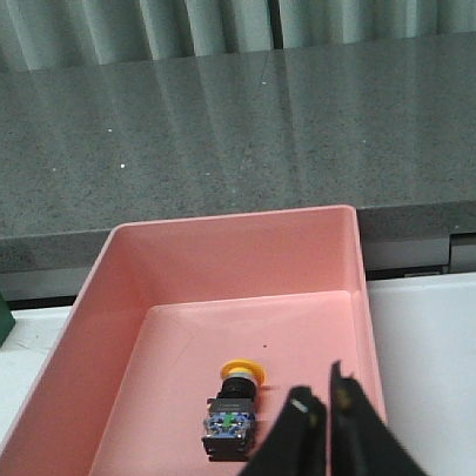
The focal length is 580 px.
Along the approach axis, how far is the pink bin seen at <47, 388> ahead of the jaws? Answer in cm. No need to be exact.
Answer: About 26 cm, forward only.
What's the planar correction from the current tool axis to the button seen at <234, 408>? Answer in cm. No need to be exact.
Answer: The sideways and vertical offset from the gripper's axis to the button seen at <234, 408> is 7 cm to the left and 19 cm down.
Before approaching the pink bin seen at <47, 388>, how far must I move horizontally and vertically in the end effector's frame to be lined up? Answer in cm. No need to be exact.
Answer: Move 19 cm to the left and 15 cm down.
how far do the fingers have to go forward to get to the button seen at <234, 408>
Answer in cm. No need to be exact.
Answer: 29 cm more.
